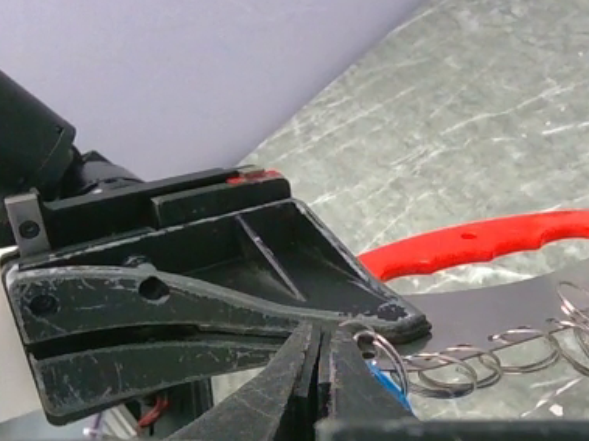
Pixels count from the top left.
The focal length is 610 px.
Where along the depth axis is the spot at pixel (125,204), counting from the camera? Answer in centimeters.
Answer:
21.4 cm
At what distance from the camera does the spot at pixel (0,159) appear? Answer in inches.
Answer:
9.4 in
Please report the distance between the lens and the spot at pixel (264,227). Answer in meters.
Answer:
0.219 m
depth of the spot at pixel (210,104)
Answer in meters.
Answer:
0.766 m
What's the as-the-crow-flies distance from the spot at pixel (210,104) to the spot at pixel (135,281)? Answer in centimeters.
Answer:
60.5 cm
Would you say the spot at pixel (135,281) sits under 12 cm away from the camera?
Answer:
no
